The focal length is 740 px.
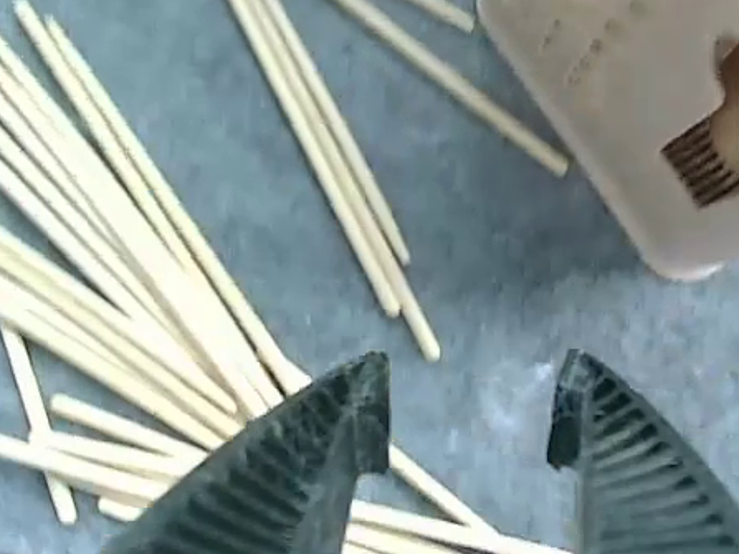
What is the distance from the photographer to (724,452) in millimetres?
265

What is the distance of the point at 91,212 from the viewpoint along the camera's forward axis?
0.268 meters

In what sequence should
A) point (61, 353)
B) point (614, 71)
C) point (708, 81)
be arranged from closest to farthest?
point (708, 81)
point (614, 71)
point (61, 353)

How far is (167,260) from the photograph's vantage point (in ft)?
0.874

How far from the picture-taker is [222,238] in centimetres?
27.3

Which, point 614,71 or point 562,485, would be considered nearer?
point 614,71

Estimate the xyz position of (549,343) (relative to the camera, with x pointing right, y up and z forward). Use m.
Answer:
(0.066, -0.024, 0.269)

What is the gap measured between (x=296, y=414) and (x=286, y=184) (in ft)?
0.565

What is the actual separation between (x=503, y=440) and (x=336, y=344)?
0.224 ft

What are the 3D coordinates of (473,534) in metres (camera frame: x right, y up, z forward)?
(0.035, -0.087, 0.257)

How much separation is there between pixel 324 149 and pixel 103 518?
0.145 metres

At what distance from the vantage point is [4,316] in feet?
0.861

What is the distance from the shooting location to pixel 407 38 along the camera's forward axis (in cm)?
28.1

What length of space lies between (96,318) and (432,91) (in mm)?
144

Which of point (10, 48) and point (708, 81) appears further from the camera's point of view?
point (10, 48)

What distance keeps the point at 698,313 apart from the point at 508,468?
0.299 ft

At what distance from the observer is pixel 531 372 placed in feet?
0.878

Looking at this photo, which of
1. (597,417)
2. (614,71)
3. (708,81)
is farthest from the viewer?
(614,71)

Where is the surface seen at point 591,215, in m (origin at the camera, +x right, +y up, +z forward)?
(0.083, 0.023, 0.274)

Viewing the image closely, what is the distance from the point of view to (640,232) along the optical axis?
26.7cm

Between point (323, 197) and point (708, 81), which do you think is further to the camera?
point (323, 197)

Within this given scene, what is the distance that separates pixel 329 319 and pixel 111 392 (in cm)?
7.7

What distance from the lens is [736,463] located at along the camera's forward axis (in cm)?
26.4
